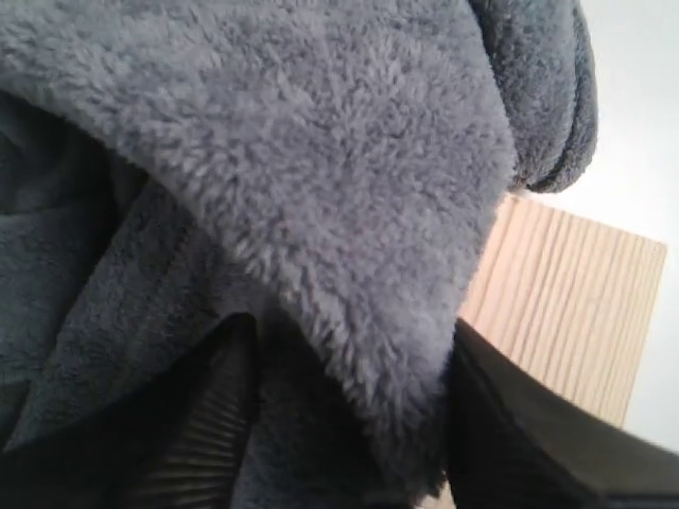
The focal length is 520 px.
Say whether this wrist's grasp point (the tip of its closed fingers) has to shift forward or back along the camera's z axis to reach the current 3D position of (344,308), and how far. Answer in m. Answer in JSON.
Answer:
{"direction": "back", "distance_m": 0.029}

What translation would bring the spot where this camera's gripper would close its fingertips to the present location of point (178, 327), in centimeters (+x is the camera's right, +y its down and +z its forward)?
(-3.9, -1.2, 0.4)

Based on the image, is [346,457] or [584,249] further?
[584,249]

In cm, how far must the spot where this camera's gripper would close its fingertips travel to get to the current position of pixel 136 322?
5.1

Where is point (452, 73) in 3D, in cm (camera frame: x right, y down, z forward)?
(2.5, -3.5, 11.6)

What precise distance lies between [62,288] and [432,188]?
4.08 inches

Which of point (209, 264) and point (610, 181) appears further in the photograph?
point (610, 181)

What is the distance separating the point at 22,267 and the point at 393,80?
0.354 ft

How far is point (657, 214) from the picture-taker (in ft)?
0.72

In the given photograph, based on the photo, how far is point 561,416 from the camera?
2.95 inches

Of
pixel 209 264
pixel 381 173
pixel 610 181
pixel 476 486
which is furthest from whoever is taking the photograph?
pixel 610 181

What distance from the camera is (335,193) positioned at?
0.316 ft

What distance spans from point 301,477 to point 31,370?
7.7cm

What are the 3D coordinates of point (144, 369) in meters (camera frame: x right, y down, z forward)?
(-0.045, 0.032, 0.123)

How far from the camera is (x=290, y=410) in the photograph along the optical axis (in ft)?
0.37

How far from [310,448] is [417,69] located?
0.08 m

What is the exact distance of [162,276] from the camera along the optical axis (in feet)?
0.41

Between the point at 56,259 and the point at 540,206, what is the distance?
12.9cm

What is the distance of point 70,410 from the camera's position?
0.12m

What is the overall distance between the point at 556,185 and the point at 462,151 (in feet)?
0.29

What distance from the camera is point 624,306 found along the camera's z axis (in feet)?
0.44

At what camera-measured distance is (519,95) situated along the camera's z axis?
0.15 m

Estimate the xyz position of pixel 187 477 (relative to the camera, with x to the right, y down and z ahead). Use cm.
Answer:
(-1.9, 3.0, 6.6)

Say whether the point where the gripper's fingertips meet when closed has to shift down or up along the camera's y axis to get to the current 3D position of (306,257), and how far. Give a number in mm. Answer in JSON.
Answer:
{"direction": "up", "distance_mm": 30}

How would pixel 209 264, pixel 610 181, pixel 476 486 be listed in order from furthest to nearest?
pixel 610 181, pixel 209 264, pixel 476 486

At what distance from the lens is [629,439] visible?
0.225ft
